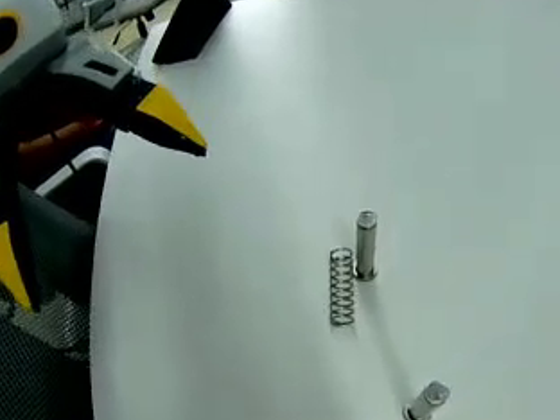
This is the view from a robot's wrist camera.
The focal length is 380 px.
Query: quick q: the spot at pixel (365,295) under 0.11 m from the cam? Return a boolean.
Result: False
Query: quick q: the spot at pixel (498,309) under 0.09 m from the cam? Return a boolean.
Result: False
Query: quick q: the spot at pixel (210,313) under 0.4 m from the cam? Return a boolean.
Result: True
